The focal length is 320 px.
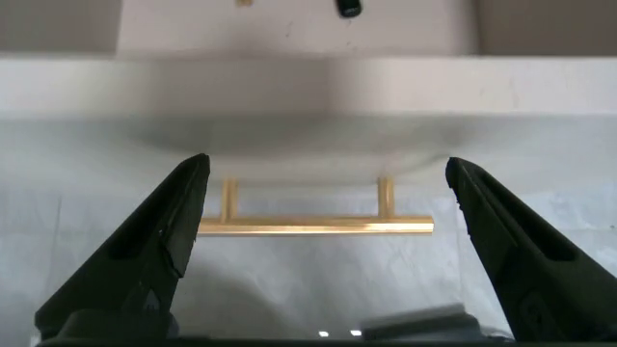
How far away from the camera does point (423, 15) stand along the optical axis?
0.295 metres

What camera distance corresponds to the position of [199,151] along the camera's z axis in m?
0.118

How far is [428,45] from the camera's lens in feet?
0.958

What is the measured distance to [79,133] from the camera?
0.331 feet

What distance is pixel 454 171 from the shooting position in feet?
0.395

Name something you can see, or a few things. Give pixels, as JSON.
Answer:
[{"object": "handle", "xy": [318, 226]}]

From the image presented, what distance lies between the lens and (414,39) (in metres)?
0.293
